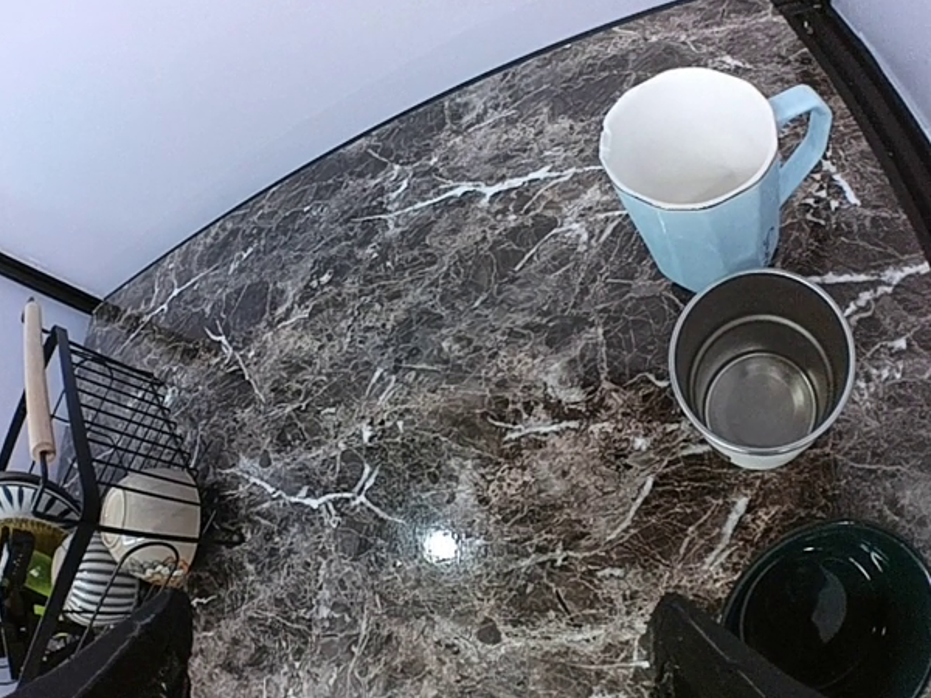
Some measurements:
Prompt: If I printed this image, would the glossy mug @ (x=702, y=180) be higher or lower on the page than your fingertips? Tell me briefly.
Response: In the image, the glossy mug @ (x=702, y=180) appears higher than the fingertips.

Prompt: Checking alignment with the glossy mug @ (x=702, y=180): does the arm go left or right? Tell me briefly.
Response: Hmm, right.

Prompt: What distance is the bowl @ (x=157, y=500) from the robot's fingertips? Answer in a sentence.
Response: I estimate 39.2 cm.

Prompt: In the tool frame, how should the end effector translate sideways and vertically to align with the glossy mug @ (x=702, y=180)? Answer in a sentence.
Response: It's 14.1 cm right and 6.9 cm up in the gripper's frame.

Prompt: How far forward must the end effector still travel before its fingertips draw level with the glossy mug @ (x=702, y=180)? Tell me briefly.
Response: Around 18.8 cm forward.

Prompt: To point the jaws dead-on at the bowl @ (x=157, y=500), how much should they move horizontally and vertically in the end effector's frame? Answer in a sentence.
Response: Aligning the claw with the bowl @ (x=157, y=500) in the gripper's own frame takes 22.6 cm left and 19.6 cm down.

